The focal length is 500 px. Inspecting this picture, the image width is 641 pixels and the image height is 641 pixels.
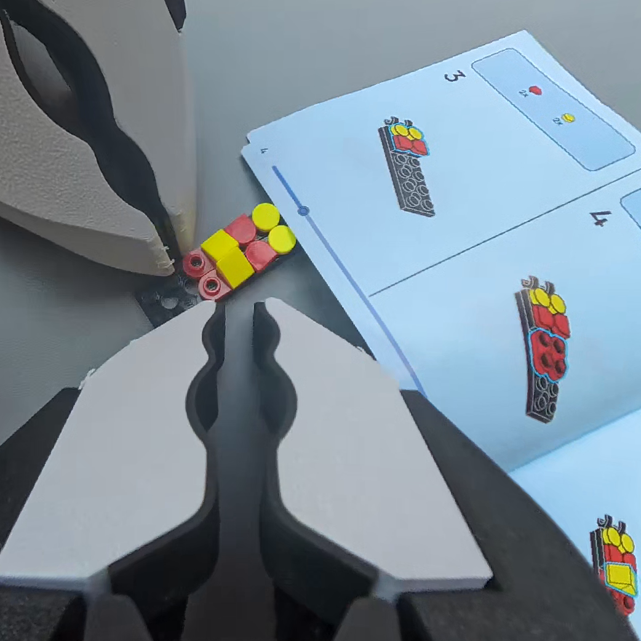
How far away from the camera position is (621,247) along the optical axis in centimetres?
14.8

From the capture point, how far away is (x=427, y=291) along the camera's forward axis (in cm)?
13.7

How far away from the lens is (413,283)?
0.138m

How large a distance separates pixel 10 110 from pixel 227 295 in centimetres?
7.1

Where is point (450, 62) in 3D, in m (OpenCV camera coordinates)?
(0.040, -0.083, 0.175)

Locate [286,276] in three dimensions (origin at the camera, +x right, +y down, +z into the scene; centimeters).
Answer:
(-1.1, -1.3, 15.0)

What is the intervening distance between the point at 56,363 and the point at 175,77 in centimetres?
8.2

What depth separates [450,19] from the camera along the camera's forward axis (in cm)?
17.9

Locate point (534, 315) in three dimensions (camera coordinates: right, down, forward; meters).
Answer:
(0.053, -0.001, 0.139)

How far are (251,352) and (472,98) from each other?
10.6 centimetres

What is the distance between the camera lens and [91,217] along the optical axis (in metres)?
0.107

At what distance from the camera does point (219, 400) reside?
0.138 meters

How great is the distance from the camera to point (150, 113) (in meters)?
0.110

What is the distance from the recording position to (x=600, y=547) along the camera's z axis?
0.493 ft

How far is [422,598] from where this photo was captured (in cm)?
6.3

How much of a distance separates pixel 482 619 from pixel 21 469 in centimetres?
6.7
